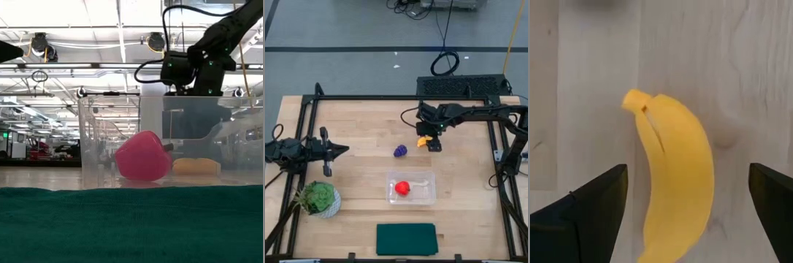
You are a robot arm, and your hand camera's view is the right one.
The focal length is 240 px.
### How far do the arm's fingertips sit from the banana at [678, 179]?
approx. 0.5 cm

